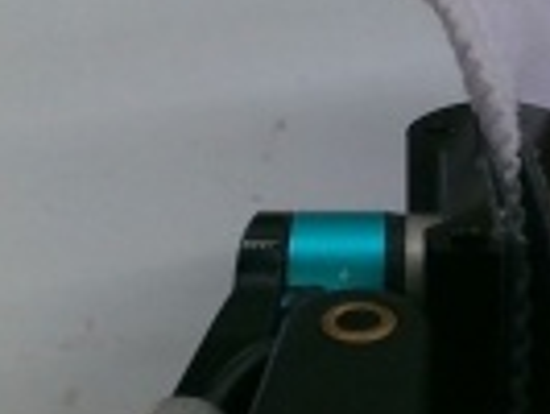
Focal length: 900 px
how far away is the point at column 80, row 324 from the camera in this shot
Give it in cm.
15.2 centimetres.

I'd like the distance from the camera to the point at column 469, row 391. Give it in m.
0.082 metres.

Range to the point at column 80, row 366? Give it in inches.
5.8 inches.

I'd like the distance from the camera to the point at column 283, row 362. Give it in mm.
68 millimetres.

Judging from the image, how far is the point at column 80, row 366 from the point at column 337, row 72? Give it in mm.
77 millimetres.

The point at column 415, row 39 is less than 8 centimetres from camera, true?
No.

